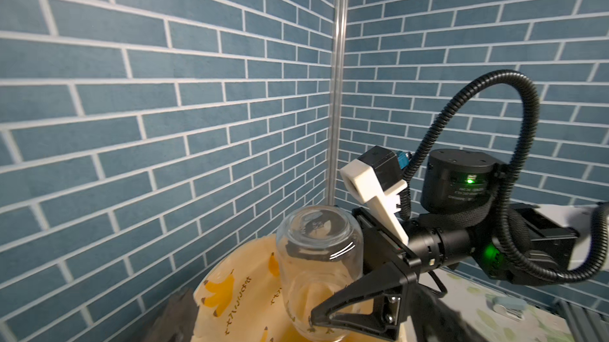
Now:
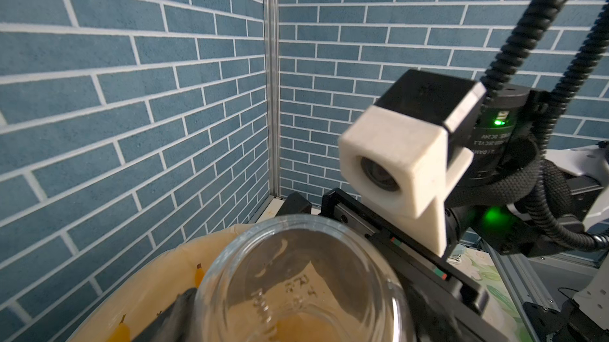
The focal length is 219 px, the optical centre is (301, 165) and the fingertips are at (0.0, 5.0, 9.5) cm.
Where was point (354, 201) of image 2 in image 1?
[367, 213]
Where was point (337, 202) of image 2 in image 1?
[359, 214]
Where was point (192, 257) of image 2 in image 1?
[268, 243]
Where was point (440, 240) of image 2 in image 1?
[398, 230]
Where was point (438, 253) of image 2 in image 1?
[402, 241]
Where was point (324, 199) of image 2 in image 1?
[353, 211]
